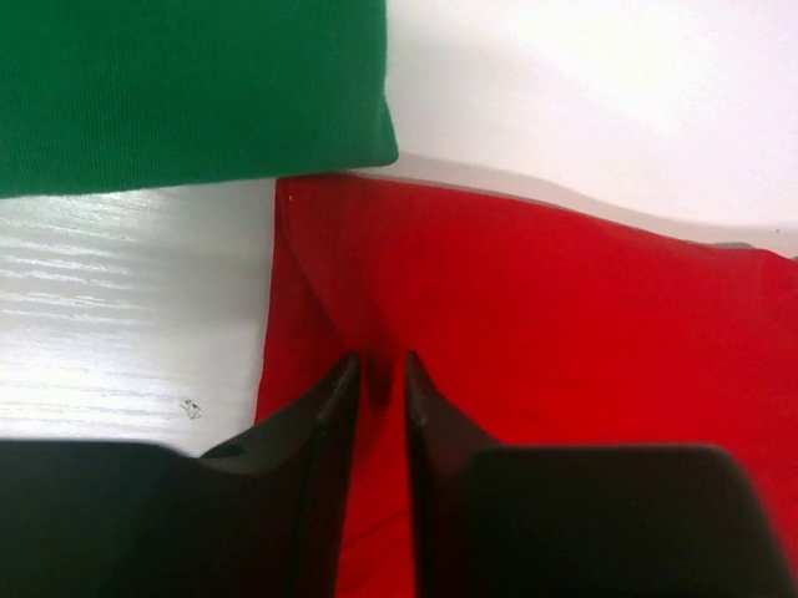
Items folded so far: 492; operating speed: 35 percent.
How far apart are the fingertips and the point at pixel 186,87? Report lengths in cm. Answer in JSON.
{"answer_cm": 8.7}
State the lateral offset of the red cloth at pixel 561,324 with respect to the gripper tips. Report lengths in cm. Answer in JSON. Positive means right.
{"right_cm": 7.0}
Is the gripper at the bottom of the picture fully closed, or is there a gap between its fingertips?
There is a gap
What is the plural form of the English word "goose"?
Geese
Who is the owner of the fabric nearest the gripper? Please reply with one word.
Unknown
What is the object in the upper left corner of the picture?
A piece of green fabric
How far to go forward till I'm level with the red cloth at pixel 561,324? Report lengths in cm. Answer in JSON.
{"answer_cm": 3.4}
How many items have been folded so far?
A total of 492 items have been folded so far.
